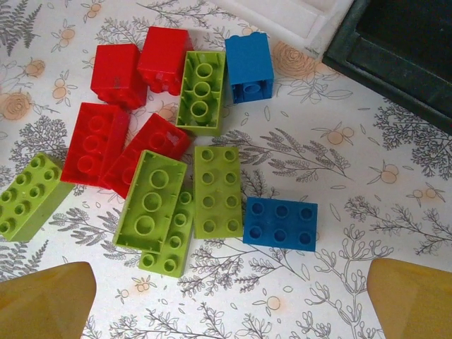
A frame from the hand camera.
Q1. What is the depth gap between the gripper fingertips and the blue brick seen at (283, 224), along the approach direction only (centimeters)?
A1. 8.1 cm

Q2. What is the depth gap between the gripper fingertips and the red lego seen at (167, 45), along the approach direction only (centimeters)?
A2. 16.0 cm

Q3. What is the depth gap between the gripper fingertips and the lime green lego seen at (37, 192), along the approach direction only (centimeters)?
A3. 11.1 cm

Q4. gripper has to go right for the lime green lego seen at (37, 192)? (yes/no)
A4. no

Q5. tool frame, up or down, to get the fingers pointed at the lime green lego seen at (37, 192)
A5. down

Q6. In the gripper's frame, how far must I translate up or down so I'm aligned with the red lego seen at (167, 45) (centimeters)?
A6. 6.9 cm up

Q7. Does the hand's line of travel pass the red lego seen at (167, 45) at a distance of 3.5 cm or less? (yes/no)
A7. no

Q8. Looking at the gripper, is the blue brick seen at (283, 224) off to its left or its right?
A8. right

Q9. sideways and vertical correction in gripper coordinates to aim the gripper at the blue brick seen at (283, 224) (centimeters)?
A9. 3.6 cm to the right / 3.9 cm down

